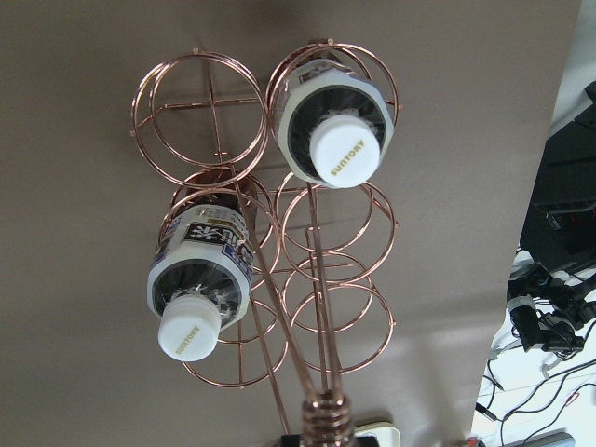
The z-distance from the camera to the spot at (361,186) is forty-five centimetres.
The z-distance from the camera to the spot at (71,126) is thirty-seven centimetres.
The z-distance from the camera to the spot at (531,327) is seventy-four centimetres.
